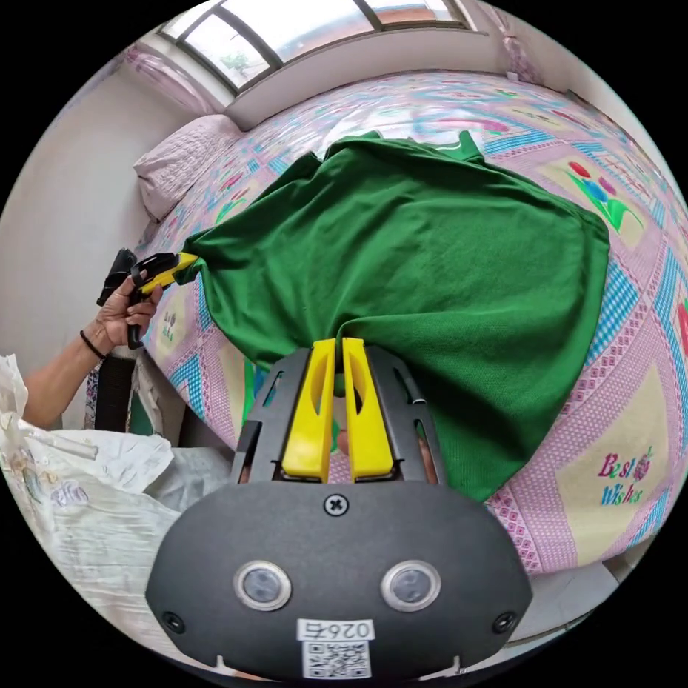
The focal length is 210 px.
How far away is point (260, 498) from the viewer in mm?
47

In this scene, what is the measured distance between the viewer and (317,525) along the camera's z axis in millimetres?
41

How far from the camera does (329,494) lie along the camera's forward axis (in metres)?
0.048

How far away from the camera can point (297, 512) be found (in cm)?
4.4

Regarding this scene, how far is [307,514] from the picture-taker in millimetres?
44

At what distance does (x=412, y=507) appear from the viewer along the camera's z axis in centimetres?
4.4

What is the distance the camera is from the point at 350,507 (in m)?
0.045

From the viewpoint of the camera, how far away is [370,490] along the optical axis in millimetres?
49
